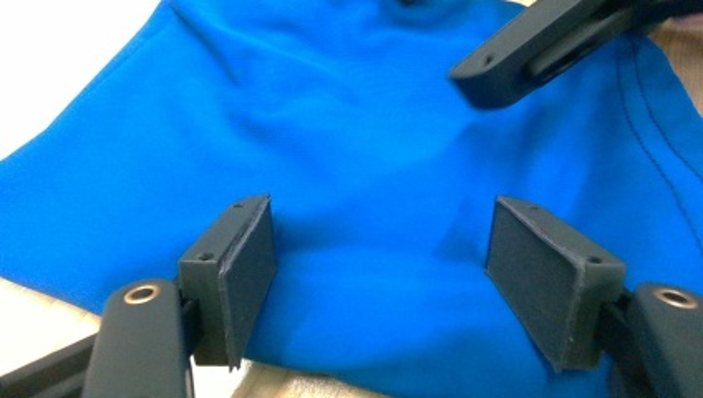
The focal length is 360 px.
Less than 5.6 cm between the lens and the point at (x=78, y=297)?
=> no
What is the Euclidean distance between the point at (x=340, y=108) and the point at (x=554, y=63)?
=> ~7.0 cm
please estimate depth for the point at (x=340, y=108)
=> ~13.4 cm
Q: distance between the point at (x=78, y=297) and the point at (x=473, y=126)?
=> ~12.9 cm
What is the distance between the point at (x=415, y=367) and the point at (x=667, y=231), measured point to point?
=> ~8.0 cm
